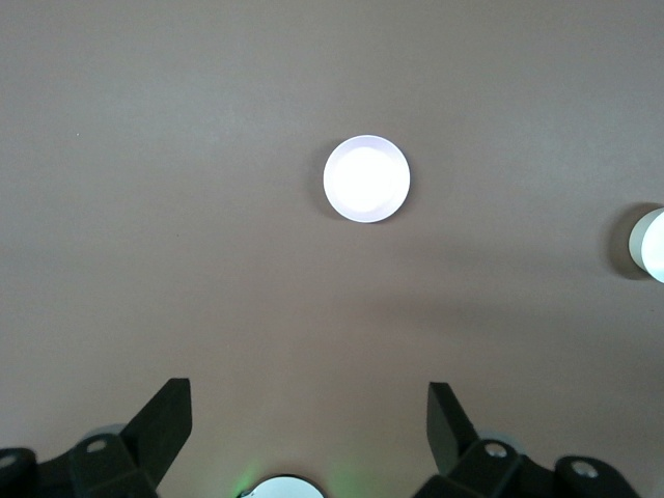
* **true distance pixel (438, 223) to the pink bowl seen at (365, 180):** 0.130 metres
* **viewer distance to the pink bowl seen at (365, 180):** 0.604 metres
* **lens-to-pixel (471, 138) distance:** 0.590 metres
